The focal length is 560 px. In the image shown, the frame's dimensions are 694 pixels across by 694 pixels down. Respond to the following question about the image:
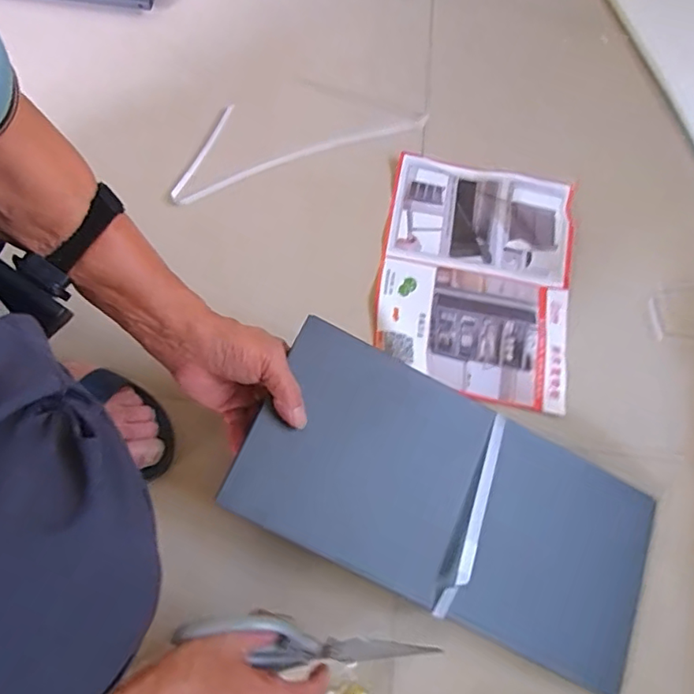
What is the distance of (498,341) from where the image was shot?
0.601m

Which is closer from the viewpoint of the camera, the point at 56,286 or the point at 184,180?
the point at 56,286

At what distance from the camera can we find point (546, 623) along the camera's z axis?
481 mm

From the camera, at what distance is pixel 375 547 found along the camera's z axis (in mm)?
459

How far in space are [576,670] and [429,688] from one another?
0.118 metres

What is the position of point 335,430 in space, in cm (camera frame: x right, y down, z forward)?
(-1.0, 7.0, 48.0)

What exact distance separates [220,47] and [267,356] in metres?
0.503

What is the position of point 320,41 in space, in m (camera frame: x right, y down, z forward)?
(-0.035, -0.401, 0.712)

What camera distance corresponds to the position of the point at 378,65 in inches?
28.29

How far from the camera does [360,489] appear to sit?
473 millimetres

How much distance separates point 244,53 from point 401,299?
0.400 meters

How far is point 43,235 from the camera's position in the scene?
385 millimetres

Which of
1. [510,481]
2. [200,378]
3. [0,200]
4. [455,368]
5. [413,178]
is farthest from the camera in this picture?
[413,178]

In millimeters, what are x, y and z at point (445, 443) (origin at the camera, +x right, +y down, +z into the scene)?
(83, 81, 486)

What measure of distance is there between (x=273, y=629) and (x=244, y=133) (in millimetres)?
535

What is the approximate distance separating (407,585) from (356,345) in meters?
0.197

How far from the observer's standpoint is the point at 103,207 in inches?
15.93

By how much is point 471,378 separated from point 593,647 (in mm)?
246

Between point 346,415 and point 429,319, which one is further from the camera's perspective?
point 429,319

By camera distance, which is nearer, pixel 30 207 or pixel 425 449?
pixel 30 207

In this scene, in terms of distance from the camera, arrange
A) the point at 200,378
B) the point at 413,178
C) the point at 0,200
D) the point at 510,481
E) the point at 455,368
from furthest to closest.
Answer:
the point at 413,178 > the point at 455,368 > the point at 510,481 > the point at 200,378 > the point at 0,200

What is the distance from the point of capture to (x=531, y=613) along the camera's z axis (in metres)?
0.484

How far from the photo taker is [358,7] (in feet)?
2.417
